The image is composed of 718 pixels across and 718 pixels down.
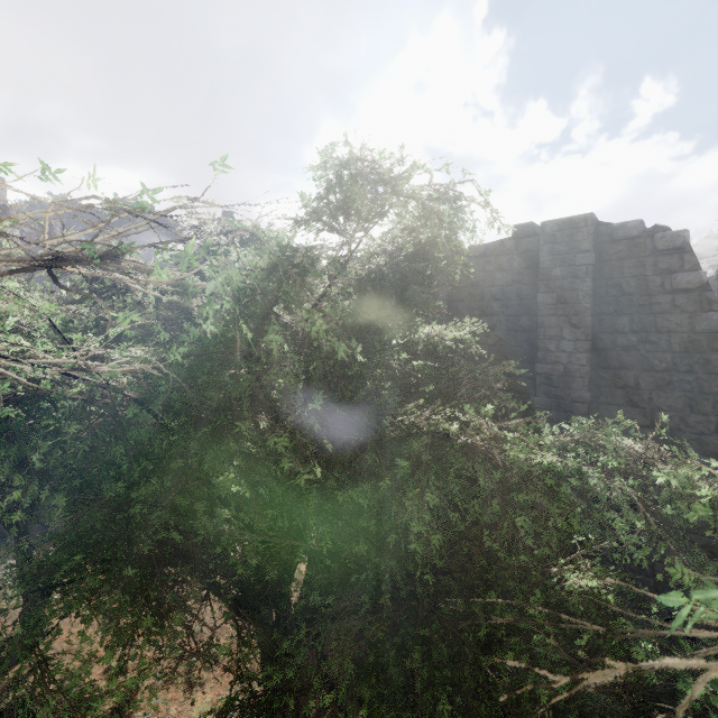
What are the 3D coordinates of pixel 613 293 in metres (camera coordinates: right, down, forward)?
(6.67, -1.72, 9.43)

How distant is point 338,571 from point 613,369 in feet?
28.6

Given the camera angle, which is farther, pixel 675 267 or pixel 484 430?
pixel 675 267

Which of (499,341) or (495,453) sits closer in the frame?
(495,453)

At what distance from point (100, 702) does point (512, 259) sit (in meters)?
12.4

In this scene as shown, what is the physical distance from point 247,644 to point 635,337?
10.6m

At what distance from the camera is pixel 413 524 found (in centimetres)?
293

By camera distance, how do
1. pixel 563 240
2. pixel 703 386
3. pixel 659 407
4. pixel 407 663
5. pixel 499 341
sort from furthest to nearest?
1. pixel 499 341
2. pixel 563 240
3. pixel 659 407
4. pixel 703 386
5. pixel 407 663

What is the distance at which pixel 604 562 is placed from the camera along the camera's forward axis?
9.75 meters

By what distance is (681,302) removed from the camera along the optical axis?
336 inches

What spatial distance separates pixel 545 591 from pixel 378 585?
6.65ft

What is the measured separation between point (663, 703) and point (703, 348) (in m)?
7.91

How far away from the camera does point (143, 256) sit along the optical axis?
62406 millimetres

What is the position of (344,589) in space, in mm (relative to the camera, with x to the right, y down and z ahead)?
(-190, 3126, 4867)

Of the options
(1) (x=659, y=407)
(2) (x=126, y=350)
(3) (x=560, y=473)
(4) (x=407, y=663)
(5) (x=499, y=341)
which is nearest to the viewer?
(2) (x=126, y=350)

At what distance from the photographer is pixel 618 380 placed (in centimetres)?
941

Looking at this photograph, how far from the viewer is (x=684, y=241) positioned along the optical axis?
8.43 meters

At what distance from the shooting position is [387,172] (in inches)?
119

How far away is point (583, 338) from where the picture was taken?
377 inches

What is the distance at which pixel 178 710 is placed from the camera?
28.2ft

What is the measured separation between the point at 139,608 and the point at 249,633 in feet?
4.64

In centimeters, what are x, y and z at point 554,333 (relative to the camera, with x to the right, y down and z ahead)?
(548, -71, 1005)

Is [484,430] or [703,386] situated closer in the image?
[484,430]
